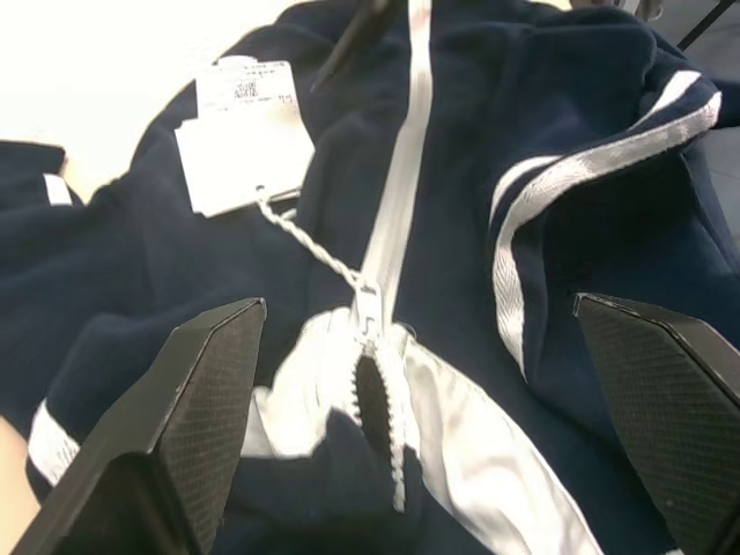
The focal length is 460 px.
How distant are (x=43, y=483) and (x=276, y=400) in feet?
0.209

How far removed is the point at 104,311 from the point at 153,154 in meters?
0.091

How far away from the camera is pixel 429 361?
0.162m

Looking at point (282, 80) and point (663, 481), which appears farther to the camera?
point (282, 80)

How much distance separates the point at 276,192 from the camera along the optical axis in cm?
22.3

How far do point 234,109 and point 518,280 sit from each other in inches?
7.36

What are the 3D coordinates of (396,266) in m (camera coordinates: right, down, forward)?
(0.011, -0.005, 0.191)

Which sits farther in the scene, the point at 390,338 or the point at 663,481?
the point at 390,338

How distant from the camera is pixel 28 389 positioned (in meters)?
0.176

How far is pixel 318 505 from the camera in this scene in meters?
0.124

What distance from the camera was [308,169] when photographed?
0.220m

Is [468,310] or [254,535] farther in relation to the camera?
[468,310]

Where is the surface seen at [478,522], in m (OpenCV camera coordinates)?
(0.032, 0.072, 0.134)

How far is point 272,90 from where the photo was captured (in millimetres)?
267

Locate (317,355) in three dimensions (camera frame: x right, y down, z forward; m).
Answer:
(-0.018, 0.025, 0.153)

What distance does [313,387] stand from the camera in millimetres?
144

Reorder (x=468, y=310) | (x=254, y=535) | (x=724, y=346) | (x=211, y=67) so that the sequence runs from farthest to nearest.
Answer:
(x=211, y=67) → (x=468, y=310) → (x=254, y=535) → (x=724, y=346)

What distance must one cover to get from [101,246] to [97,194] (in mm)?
30

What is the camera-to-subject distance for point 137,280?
0.648ft

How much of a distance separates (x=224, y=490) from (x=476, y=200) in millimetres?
170

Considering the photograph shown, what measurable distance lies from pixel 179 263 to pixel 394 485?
133 millimetres

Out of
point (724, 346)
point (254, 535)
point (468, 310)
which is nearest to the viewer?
point (724, 346)

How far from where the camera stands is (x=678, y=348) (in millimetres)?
70
